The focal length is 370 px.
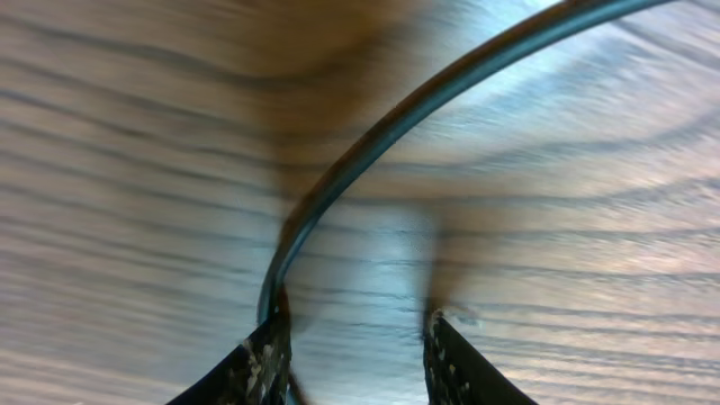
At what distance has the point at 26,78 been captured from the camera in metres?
0.068

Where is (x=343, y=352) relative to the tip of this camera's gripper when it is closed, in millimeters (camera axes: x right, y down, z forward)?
(-4, 8, 7)

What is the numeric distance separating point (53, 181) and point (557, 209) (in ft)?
0.359

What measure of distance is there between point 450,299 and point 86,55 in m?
0.092

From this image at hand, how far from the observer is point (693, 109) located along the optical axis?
6.7 centimetres

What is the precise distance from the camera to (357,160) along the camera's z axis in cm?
7.4

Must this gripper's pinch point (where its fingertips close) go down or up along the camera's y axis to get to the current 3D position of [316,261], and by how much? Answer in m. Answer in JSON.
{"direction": "up", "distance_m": 0.020}

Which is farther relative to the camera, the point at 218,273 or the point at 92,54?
the point at 218,273

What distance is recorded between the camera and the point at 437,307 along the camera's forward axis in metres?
0.093

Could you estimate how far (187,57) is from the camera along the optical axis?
0.215 ft

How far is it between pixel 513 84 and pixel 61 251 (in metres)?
0.109

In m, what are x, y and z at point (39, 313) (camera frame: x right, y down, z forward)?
(-0.088, 0.030, 0.099)

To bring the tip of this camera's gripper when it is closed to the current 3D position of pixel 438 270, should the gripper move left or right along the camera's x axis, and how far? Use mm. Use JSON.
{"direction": "right", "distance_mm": 19}

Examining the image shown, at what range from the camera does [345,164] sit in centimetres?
7.4

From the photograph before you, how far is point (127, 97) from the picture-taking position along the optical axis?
6.9 centimetres

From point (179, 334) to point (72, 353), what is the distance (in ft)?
0.119

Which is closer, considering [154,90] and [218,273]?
[154,90]

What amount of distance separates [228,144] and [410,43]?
4.0 centimetres

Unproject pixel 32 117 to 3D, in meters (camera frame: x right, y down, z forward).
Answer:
(-0.065, -0.017, 0.072)

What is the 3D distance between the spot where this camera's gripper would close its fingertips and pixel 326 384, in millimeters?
27

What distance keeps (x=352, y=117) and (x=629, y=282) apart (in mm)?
77

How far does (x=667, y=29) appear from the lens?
60 mm

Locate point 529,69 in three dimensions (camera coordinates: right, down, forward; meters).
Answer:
(0.030, -0.024, 0.064)

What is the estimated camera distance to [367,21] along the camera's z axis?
2.42 inches

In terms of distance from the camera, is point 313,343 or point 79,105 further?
point 313,343
